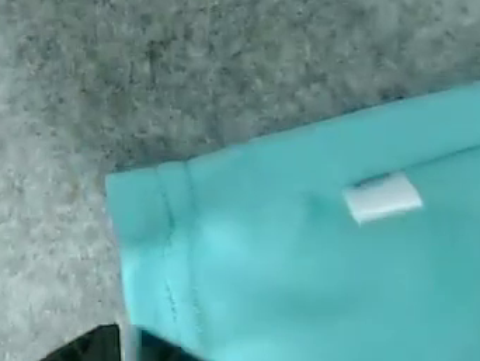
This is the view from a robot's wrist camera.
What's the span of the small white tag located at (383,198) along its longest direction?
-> 15 mm.
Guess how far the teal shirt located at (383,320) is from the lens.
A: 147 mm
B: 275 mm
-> A
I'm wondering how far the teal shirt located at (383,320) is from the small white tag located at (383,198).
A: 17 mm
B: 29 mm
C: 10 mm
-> B
